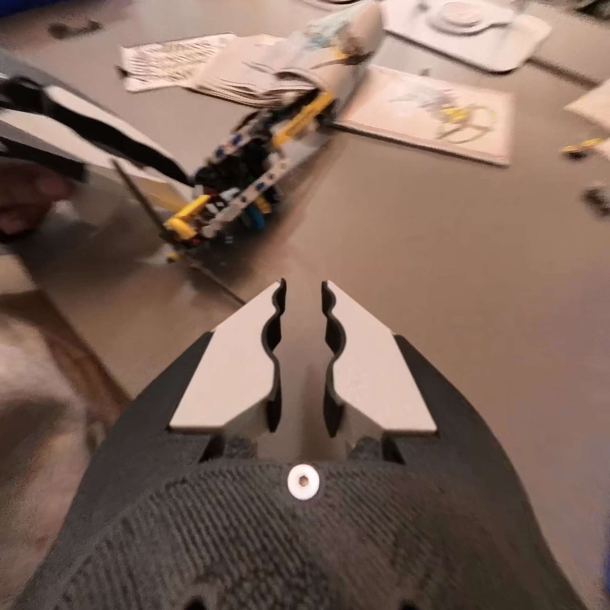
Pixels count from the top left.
The surface at (x=302, y=257): more than 10 centimetres from the lens or not? Yes or no? -> yes
Depth-wise, the surface at (x=426, y=245) or the surface at (x=145, y=326): which comes first? -> the surface at (x=145, y=326)
10 centimetres: is the surface at (x=293, y=199) farther than that from the camera? Yes or no? -> yes
What's nearer the camera in this picture, the surface at (x=461, y=385) or the surface at (x=86, y=63)? -> the surface at (x=461, y=385)
Distance from camera to the surface at (x=376, y=302): does it exceed 40 centimetres? Yes or no? -> no
how far the surface at (x=293, y=199) from the surface at (x=302, y=257)
Report lengths in centimeters. Write numbers in words. -> seven centimetres
